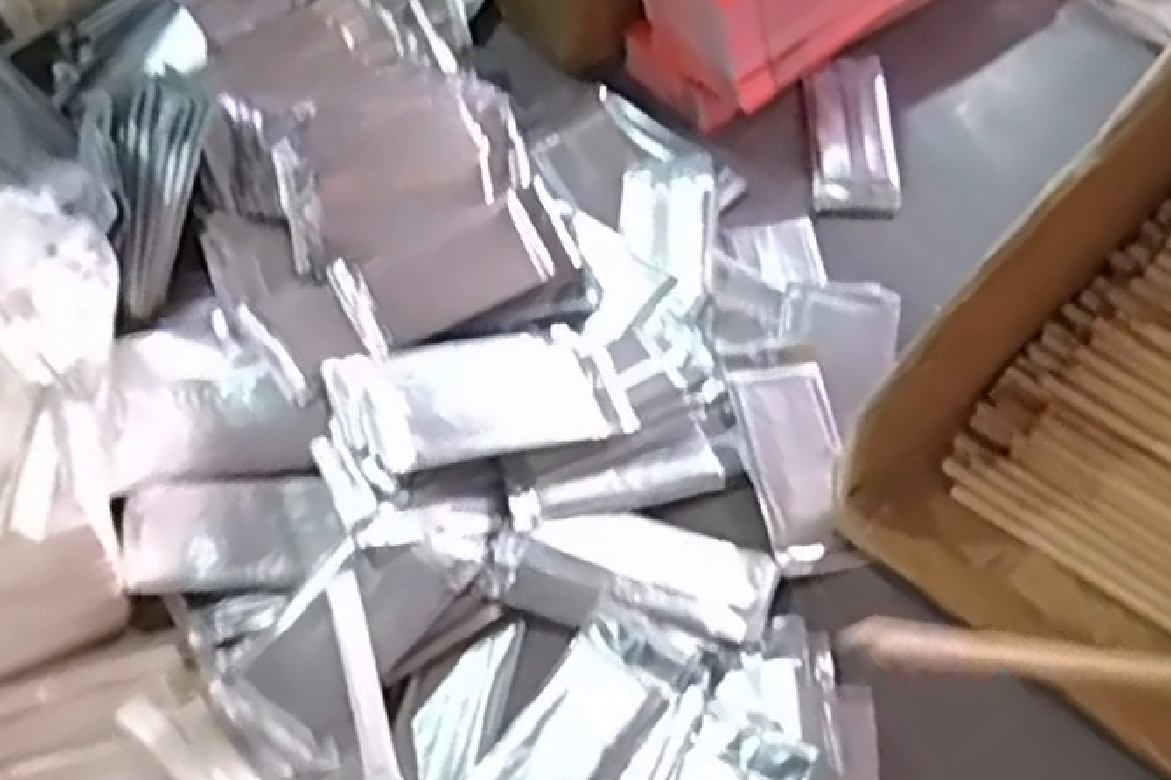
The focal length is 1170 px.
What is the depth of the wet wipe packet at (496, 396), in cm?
55.6
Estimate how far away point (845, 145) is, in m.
0.69
